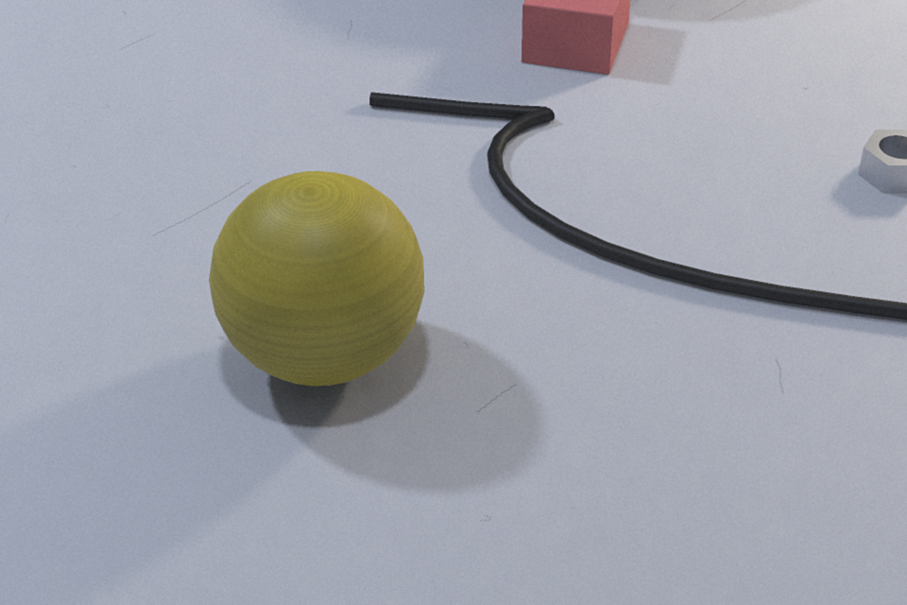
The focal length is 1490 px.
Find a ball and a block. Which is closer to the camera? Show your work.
Ball: pixel (316, 278), depth ~ 47.3 cm
Block: pixel (573, 33), depth ~ 66.6 cm
Comparison: 47.3 < 66.6
Closer to the camera: ball
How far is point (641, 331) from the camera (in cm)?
54.3
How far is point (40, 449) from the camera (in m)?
0.50
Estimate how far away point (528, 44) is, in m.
0.68
